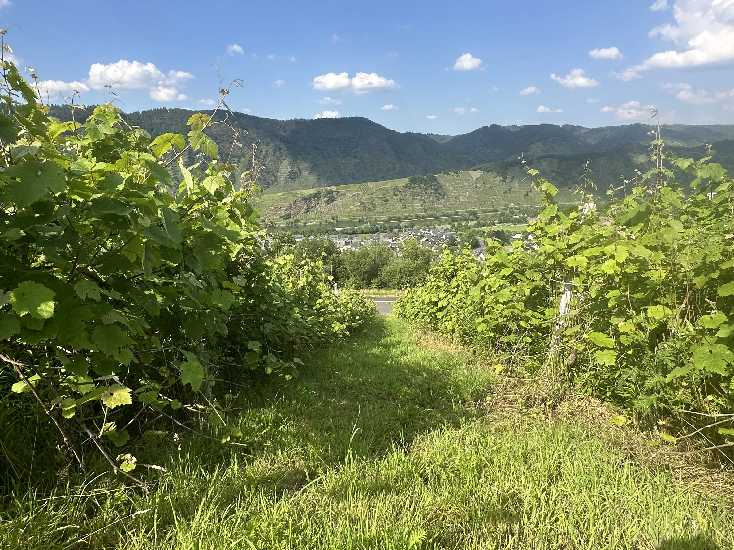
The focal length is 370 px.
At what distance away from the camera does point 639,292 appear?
9.81 ft

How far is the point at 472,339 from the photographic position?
5676mm

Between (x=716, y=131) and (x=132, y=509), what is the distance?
95745 mm

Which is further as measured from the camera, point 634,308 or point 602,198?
point 602,198

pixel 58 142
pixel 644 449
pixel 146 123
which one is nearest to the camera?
pixel 58 142

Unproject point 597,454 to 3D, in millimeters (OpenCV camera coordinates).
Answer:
(1537, 1195, 2434)

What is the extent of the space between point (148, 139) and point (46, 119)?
1.92 ft

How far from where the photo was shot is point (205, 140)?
189cm

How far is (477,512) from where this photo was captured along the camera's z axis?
1.94 m

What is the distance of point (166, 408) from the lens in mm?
2652

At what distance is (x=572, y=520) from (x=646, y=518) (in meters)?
0.38

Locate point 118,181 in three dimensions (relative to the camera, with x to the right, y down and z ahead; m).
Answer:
(-1.02, -0.39, 1.50)

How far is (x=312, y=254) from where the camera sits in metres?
7.93

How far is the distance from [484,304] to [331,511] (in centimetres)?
354

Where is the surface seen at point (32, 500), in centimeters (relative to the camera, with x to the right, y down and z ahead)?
(-159, 107, 174)

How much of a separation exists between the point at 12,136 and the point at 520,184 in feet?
279

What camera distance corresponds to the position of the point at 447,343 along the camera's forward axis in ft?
20.6

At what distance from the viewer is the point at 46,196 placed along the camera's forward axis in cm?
139

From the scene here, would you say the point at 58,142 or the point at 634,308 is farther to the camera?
the point at 634,308

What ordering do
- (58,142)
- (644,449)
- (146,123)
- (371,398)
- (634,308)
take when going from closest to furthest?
1. (58,142)
2. (644,449)
3. (634,308)
4. (371,398)
5. (146,123)

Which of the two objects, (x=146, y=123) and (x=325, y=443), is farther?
(x=146, y=123)

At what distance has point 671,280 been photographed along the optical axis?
277 cm

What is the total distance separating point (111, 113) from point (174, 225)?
3.69ft
